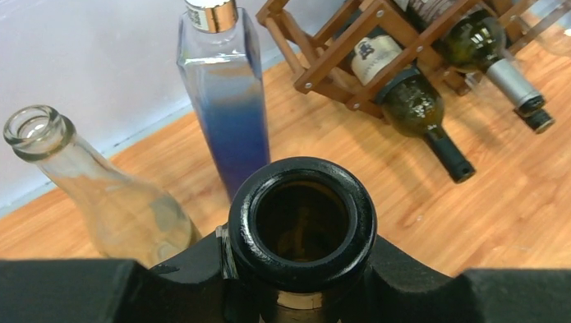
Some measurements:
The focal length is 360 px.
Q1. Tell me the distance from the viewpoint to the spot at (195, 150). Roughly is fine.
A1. Around 21 inches.

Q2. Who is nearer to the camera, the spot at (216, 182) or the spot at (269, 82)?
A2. The spot at (216, 182).

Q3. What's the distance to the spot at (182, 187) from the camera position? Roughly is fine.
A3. Around 20 inches.

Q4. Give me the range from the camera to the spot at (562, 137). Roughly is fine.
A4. Around 21 inches.

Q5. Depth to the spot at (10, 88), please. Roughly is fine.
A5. Around 16 inches.

